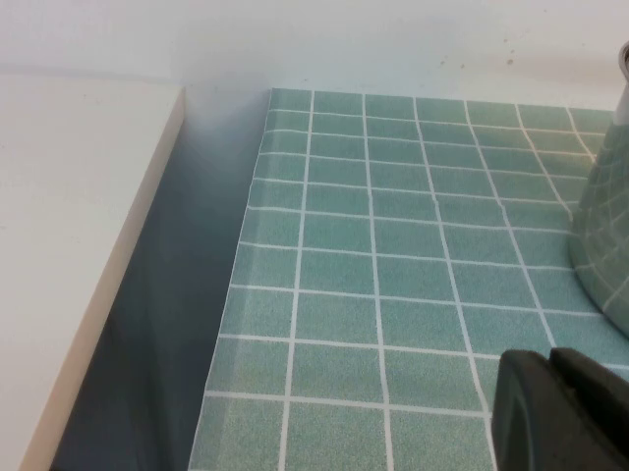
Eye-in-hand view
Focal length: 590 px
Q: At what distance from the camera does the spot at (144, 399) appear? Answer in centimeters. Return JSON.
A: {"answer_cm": 79.9}
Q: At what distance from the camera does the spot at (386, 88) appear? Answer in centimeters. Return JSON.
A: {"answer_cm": 58.6}
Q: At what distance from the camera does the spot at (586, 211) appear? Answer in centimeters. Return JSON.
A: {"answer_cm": 38.8}
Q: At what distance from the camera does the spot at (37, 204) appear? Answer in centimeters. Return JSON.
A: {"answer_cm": 43.5}
